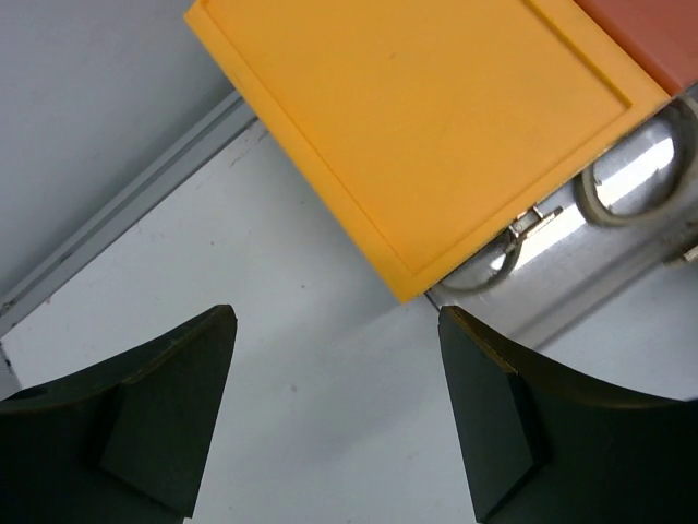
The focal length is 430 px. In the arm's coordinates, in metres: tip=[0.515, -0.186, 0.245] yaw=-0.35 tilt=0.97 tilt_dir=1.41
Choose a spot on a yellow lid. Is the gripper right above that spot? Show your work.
Yellow lid: at (432, 119)
Where the gripper would land: (419, 301)
Offset right in the image ≈ 0.028 m
Offset up in the image ≈ 0.099 m
Image right, in the arm's axes = (cos(yaw), sin(yaw)) = (cos(-0.35), sin(-0.35)) = (0.939, -0.343)
Image up, in the arm's axes = (-sin(yaw), cos(yaw)) = (0.343, 0.939)
Move = offset right × image right + offset up × image up = 0.028 × (0.939, -0.343) + 0.099 × (0.343, 0.939) = (0.060, 0.083) m
Target = tip + move = (0.515, -0.186) + (0.060, 0.083) = (0.575, -0.103) m
Length of the move = √(0.060² + 0.083²) = 0.102 m
Lined up (within 0.02 m)? 0.102 ≥ 0.02, so no
